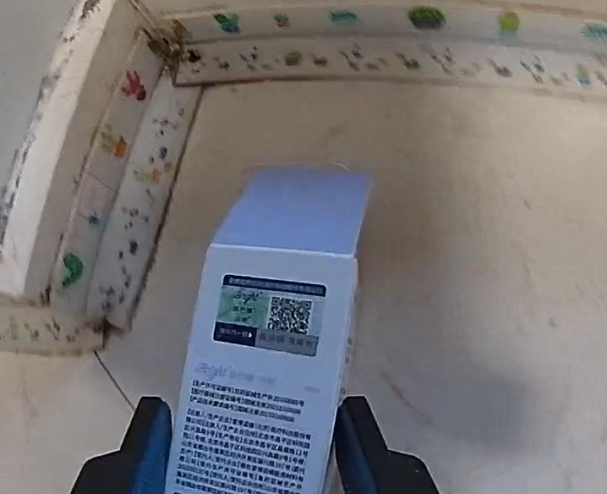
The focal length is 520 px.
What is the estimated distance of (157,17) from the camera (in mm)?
154

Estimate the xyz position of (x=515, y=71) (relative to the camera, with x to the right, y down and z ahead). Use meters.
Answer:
(0.064, -0.052, 0.141)

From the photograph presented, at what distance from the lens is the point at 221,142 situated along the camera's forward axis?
15.9 cm

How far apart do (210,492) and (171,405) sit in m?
0.045

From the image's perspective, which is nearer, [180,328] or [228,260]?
[228,260]

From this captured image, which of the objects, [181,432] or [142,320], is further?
[142,320]

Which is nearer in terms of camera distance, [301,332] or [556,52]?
[301,332]

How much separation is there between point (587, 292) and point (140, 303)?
0.127m

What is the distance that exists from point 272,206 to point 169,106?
0.065m

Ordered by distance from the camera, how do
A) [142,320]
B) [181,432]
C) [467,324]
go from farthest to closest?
1. [142,320]
2. [467,324]
3. [181,432]

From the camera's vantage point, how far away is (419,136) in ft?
0.473

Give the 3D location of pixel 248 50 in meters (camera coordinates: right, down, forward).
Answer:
(-0.017, -0.065, 0.163)

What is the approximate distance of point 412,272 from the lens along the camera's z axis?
0.443 feet

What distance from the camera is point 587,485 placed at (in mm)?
109

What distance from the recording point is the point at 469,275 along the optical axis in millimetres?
131

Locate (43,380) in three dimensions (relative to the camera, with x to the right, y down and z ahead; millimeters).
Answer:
(-85, 43, 154)

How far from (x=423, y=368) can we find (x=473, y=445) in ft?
0.078

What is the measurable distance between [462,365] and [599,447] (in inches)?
1.72

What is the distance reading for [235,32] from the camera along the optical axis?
160mm

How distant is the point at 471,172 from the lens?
13.8 cm

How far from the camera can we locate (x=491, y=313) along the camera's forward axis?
12.7 centimetres

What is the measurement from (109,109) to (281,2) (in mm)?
61

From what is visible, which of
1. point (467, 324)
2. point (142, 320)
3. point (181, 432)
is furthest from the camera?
point (142, 320)
